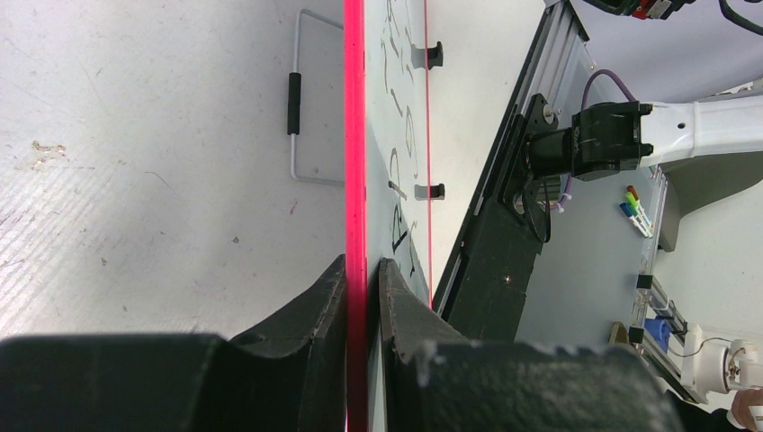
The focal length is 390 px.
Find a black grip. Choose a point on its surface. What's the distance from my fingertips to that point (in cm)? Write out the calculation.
Where the fingertips would meet: pixel (365, 265), depth: about 14.9 cm
Black grip: pixel (295, 76), depth: about 33.9 cm
Forward = object depth - fingertip depth = 33.9 - 14.9 = 19.0 cm
Right of the fingertips: about -6.8 cm
Down from the fingertips: about -14.3 cm
Straight-line distance = sqrt(forward^2 + right^2 + down^2) = sqrt(19.0^2 + (-6.8)^2 + (-14.3)^2) = 24.7 cm
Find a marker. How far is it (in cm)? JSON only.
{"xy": [623, 206], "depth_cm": 77.5}
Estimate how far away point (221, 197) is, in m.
0.30
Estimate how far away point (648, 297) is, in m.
0.81
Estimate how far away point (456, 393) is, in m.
0.03
